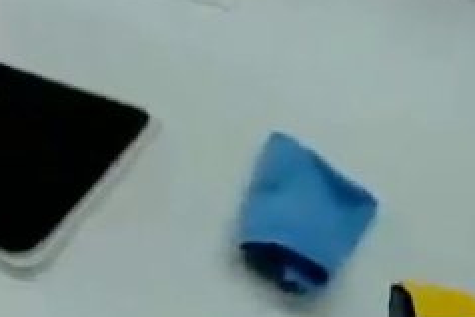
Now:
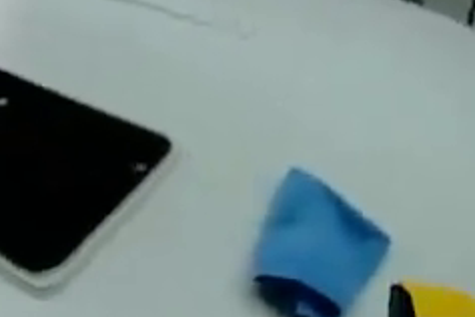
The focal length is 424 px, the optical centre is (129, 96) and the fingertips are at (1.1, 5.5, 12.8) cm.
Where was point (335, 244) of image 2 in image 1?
[321, 209]
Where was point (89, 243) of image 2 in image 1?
[71, 219]
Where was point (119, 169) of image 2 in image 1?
[99, 146]
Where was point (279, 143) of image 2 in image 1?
[261, 111]
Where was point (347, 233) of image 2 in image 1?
[335, 199]
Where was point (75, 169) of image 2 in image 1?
[56, 150]
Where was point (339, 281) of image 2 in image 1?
[327, 245]
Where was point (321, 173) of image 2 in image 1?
[305, 139]
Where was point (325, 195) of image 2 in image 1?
[311, 161]
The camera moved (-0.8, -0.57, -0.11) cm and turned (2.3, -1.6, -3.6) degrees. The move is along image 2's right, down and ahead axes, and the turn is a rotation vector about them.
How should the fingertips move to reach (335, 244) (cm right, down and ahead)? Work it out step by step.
In image 1: (321, 209)
Lens distortion: too large to triangulate
Depth ≈ 21.3 cm
Right of the camera ≈ 11.9 cm
Down from the camera ≈ 8.5 cm
From the fingertips = (right, down, depth) − fingertips = (11.9, 8.5, 21.3) − (1.1, 5.5, 12.8) = (10.8, 3.0, 8.5) cm
Is that point where the fingertips would close? no
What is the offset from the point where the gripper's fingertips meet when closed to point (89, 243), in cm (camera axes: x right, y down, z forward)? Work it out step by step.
In image 1: (71, 219)
Lens distortion: small
Corrected for the turn = (71, 219) rotated by (-2.3, 1.6, 3.6) degrees = (74, 234)
Disparity in x = 74 − 89 = -15 px
Pixels from centre = 74 − 129 = -55 px
Depth = (focal length × move right − pixels from centre × move ahead) ÷ disparity = (424 × (-0.8) − (-55) × (-0.11)) ÷ (-15) = (-339.2 − 6.05) ÷ (-15) = -345.25 ÷ (-15) = 23.0 cm
Right of the camera ≈ -2.3 cm
Down from the camera ≈ 8.4 cm
From the fingertips = (right, down, depth) − fingertips = (-2.3, 8.4, 23.0) − (1.1, 5.5, 12.8) = (-3.4, 2.9, 10.2) cm
Is that point where the fingertips would close? no
